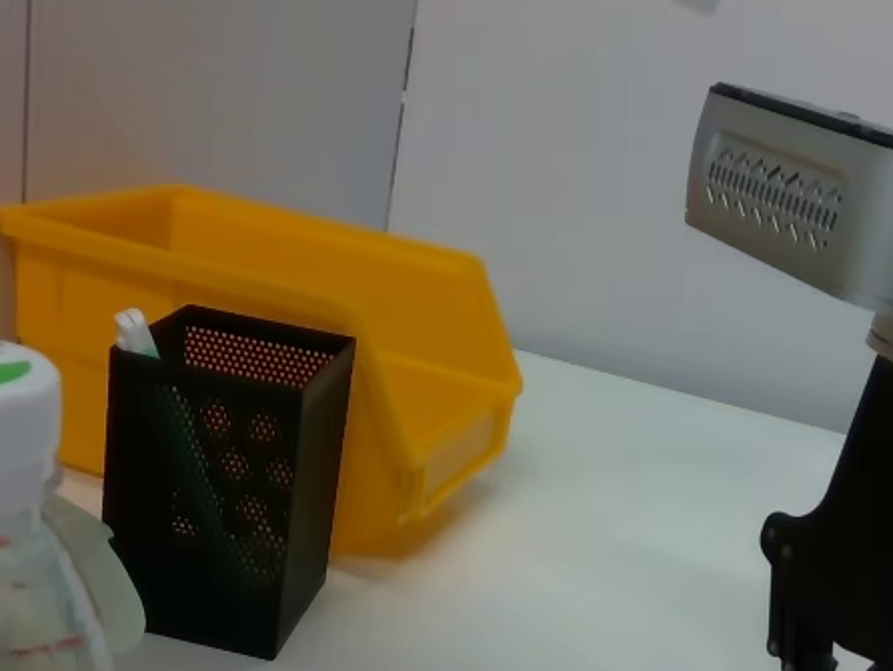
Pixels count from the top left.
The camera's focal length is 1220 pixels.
teleop here, will the pen holder fit between the pads at 0.05 meters open?
no
The pen holder is how far from the camera (m)?
approx. 0.428 meters
